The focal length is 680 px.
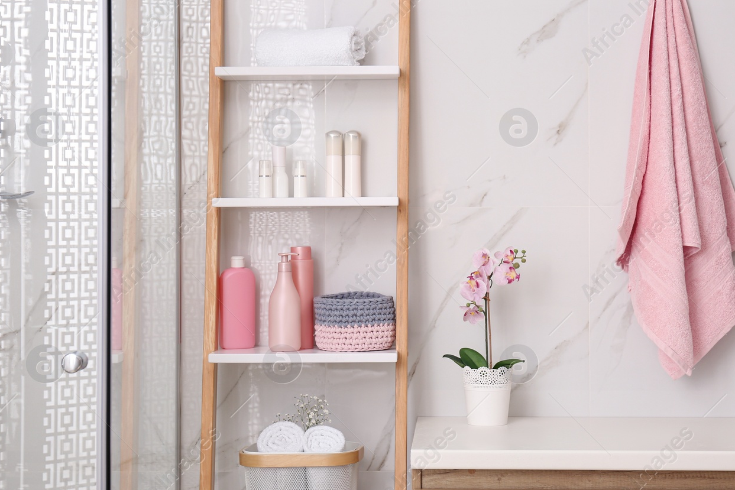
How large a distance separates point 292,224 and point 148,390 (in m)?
0.50

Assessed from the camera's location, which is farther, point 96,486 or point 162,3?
point 162,3

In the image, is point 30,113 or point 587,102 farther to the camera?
point 587,102

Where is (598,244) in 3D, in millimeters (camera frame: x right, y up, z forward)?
(550, 1, 1604)

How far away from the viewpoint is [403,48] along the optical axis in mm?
1565

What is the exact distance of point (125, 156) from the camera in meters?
1.25

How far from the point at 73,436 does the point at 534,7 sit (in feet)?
4.35

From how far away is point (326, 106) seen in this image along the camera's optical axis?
165 centimetres

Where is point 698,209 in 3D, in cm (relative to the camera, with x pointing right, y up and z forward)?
(75, 8, 151)

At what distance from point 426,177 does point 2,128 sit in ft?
2.93

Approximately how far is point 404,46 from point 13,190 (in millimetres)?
875

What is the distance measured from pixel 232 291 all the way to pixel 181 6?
2.28 feet

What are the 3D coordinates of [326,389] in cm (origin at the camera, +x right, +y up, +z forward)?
(-10, -35, 165)

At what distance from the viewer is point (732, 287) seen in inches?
59.0

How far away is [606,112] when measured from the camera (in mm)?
1598

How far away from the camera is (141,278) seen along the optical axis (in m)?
1.37

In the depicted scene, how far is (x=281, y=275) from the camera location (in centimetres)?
155

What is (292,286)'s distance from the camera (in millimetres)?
1551

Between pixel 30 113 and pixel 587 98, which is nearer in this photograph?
pixel 30 113

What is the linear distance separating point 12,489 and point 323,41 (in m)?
1.04

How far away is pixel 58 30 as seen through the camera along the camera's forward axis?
1116 mm
